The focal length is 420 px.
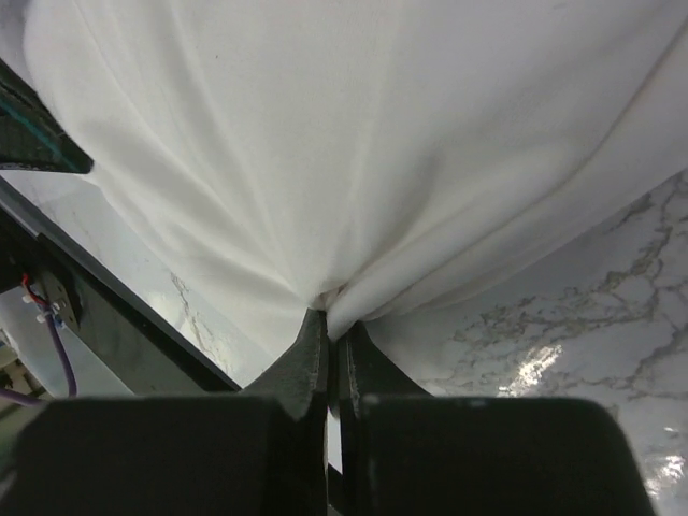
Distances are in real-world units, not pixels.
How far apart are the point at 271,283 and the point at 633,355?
0.112 metres

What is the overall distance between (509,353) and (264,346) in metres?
0.111

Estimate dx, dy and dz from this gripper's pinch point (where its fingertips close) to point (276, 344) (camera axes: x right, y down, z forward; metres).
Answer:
(-0.025, 0.015, 0.027)

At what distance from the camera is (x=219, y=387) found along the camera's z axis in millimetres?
269

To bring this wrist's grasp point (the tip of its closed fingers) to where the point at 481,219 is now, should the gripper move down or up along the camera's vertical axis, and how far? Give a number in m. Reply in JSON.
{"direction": "up", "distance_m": 0.030}

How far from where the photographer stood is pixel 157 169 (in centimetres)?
16.0

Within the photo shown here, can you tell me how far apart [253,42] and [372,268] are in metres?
0.071

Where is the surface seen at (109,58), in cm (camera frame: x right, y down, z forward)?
(-8.3, -7.2, 14.9)

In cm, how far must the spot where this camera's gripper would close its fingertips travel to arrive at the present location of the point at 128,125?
10.8

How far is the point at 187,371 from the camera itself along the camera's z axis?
28.5 centimetres

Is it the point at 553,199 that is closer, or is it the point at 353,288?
the point at 553,199

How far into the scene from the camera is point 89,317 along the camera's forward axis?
14.23 inches

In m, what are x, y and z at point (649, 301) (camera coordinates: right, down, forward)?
(0.066, 0.009, 0.090)

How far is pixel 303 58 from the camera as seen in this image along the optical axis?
0.359 ft

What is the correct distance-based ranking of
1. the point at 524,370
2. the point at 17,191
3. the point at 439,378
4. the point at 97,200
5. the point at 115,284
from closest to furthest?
the point at 524,370
the point at 439,378
the point at 97,200
the point at 115,284
the point at 17,191

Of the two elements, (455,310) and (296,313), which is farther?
(296,313)

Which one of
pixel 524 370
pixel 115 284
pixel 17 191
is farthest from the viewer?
pixel 17 191

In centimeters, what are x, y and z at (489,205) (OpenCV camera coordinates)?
(3.4, -1.2, 9.6)

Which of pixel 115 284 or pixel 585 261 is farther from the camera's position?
pixel 115 284

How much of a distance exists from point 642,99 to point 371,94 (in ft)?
0.184

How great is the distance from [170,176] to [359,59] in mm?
92

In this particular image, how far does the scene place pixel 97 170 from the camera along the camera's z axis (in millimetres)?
189

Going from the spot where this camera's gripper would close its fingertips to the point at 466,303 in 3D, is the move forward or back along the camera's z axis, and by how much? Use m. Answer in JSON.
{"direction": "back", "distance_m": 0.030}

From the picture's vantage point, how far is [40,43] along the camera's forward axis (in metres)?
0.172

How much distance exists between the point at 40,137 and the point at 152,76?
0.238 ft

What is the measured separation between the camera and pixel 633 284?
9.0 cm

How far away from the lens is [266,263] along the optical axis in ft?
0.500
